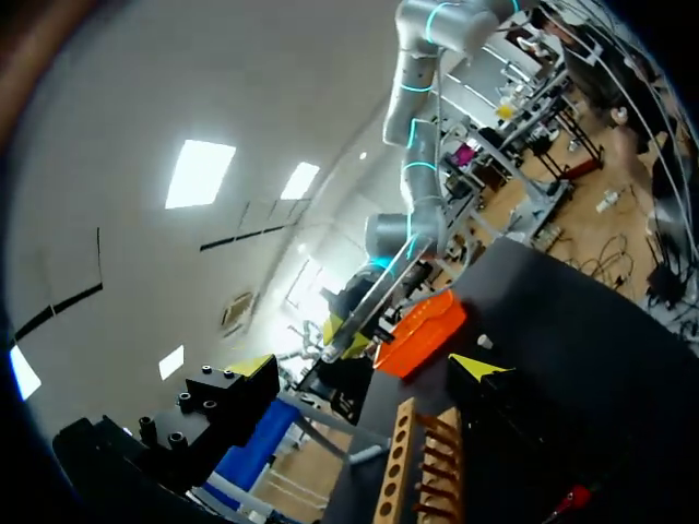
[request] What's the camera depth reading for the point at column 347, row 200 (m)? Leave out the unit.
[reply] 5.32
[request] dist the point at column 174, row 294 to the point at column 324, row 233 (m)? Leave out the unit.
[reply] 4.00
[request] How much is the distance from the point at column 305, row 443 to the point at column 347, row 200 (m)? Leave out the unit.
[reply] 5.28
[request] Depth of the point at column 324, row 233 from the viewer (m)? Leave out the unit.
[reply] 5.64
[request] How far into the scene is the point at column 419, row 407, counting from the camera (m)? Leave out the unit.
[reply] 0.43
